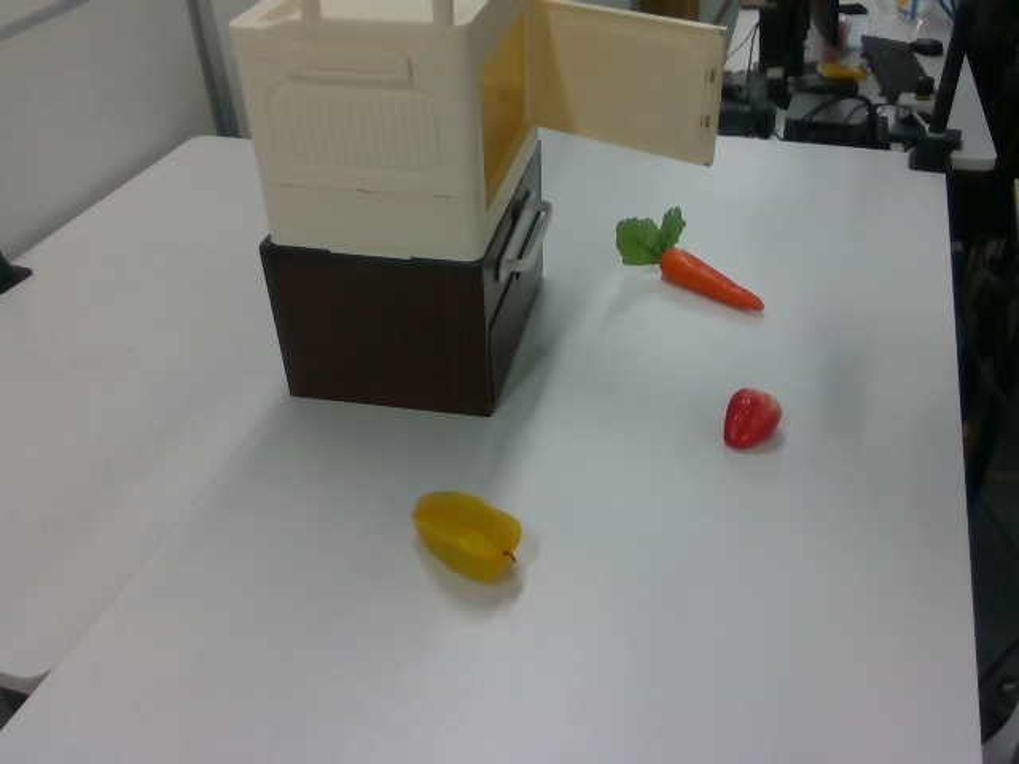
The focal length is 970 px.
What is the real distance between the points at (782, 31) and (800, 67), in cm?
13.2
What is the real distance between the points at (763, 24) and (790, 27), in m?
0.04
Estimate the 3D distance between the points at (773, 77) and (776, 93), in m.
0.02
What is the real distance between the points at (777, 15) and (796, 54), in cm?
13.3
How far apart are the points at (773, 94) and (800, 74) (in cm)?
10.0
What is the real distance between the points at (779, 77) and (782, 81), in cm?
1.0
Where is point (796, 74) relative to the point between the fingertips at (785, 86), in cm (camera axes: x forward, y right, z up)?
2.9, 2.1, 2.4
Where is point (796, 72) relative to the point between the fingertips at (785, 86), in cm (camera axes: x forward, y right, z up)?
2.8, 2.1, 2.5
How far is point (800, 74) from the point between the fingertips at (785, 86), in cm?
4.4
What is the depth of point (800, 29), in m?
1.10
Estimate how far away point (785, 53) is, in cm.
104.2
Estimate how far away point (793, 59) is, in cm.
113.3
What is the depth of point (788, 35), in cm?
104.3
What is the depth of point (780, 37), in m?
1.02
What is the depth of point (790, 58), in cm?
113.4
